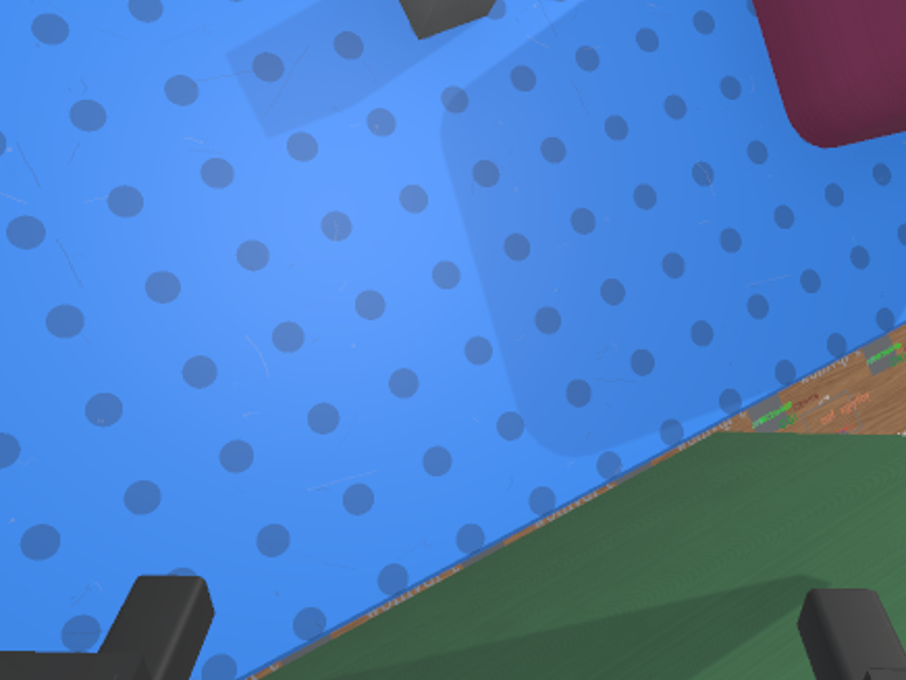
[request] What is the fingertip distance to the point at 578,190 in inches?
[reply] 7.7 in
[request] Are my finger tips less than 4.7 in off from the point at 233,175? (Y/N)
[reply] N
